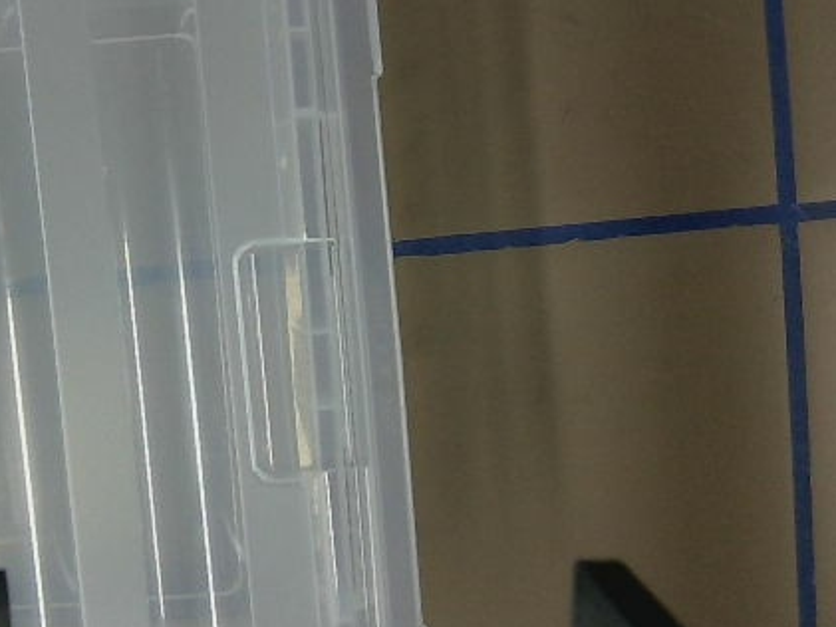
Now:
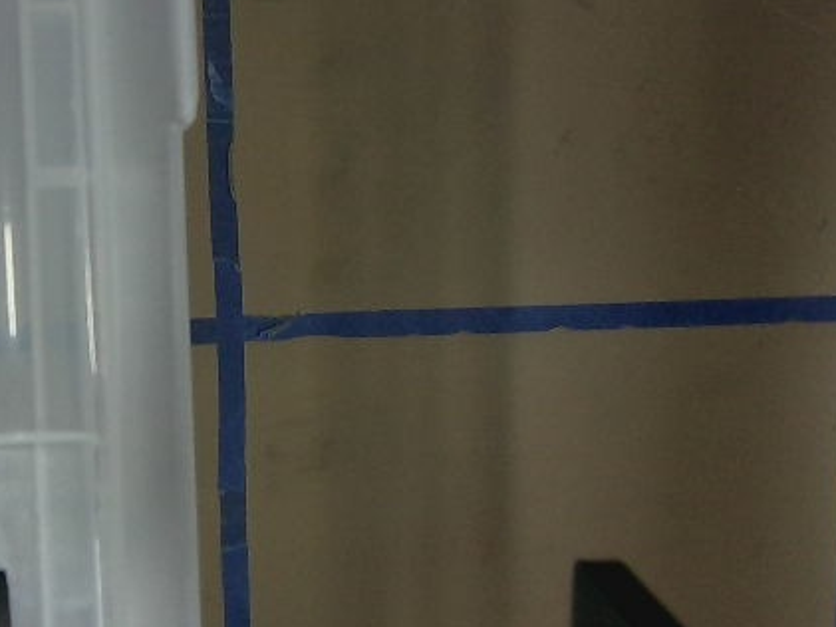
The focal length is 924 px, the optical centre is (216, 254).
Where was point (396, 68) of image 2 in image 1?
[449, 71]
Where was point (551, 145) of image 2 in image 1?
[558, 116]
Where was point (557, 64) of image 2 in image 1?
[557, 61]
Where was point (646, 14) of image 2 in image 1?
[614, 24]
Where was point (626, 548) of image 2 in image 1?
[633, 393]
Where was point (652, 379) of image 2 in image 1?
[642, 272]
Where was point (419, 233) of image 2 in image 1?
[473, 181]
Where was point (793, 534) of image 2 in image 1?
[753, 377]
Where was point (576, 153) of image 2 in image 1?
[576, 120]
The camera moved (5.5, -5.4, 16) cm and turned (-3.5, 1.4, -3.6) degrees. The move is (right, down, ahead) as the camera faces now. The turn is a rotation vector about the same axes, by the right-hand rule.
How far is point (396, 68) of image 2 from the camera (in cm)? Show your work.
Same point in image 1: (449, 71)
Lens distortion: small
With the camera's turn undone = (449, 71) rotated by (3.5, -1.4, 3.6) degrees = (441, 27)
Parallax in x = 441 − 396 = 45 px
Pixels from centre = 441 − 216 = 225 px
Depth = (focal length × move right − pixels from centre × move ahead) / parallax = (924 × 5.5 − 225 × 16) / 45 = (5082 − 3600) / 45 = 1482 / 45 = 32.9 cm
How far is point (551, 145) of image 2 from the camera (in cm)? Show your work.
Same point in image 1: (558, 116)
Lens distortion: small
With the camera's turn undone = (558, 116) rotated by (3.5, -1.4, 3.6) degrees = (546, 80)
Parallax in y = 80 − 145 = -65 px
Pixels from centre = 80 − 254 = -174 px
Depth = (focal length × move down − pixels from centre × move ahead) / parallax = (924 × (-5.4) − (-174) × 16) / (-65) = (-4989.6 − (-2784)) / (-65) = -2205.6 / (-65) = 33.9 cm
